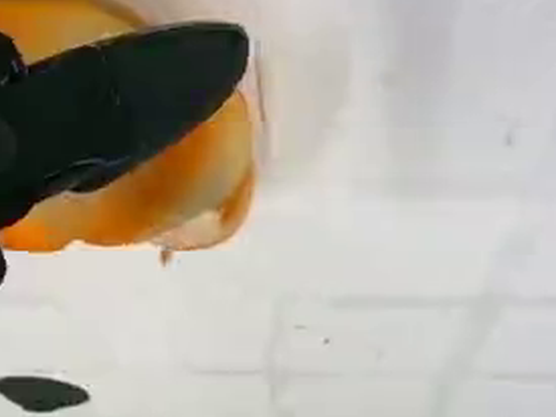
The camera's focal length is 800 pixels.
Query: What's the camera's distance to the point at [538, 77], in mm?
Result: 216
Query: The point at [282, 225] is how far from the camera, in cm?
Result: 28.3
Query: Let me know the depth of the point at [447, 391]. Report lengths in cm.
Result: 43.2
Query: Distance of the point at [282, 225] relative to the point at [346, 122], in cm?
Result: 6.1
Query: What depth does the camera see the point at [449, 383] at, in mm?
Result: 419
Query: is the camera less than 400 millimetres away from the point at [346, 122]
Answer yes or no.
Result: Yes
